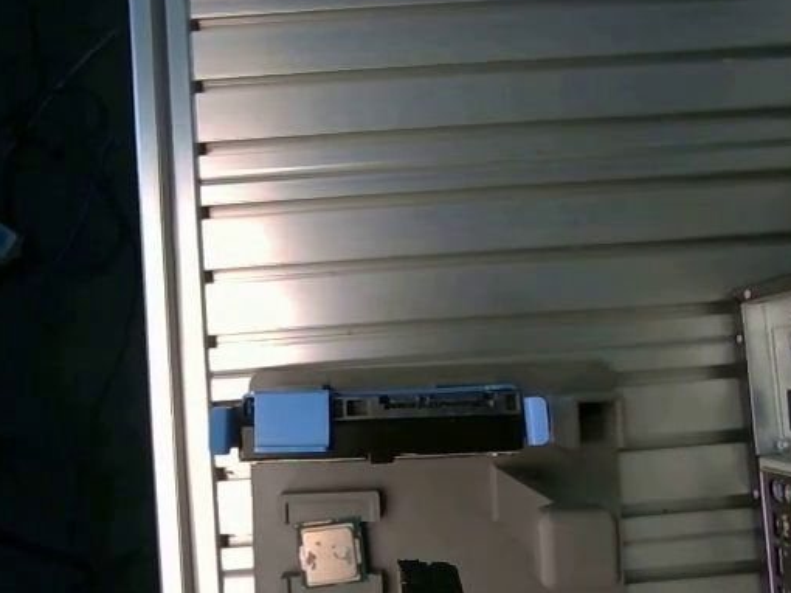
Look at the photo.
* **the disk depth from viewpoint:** 0.216 metres
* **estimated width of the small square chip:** 0.035 metres
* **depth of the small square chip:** 0.347 metres
